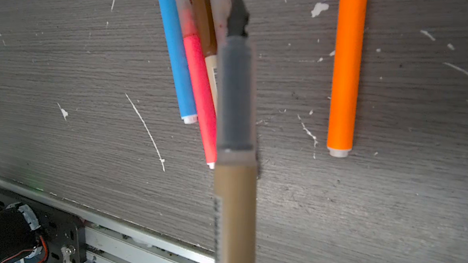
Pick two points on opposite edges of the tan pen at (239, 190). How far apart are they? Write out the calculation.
Real size ≈ 1.1 cm
Opposite edges: (214, 190), (255, 190)
Apparent size = 255 − 214 = 41 px
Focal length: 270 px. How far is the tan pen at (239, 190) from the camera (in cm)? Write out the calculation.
Depth = focal length × real size ÷ apparent size = 270 × 1.1 ÷ 41 = 7.2 cm
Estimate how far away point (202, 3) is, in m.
0.19
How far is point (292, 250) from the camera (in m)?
0.21
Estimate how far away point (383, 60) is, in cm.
16.5
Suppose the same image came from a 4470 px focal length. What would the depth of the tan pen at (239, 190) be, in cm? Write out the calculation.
Depth = focal length × real size ÷ apparent size = 4470 × 1.1 ÷ 41 = 119.9 cm
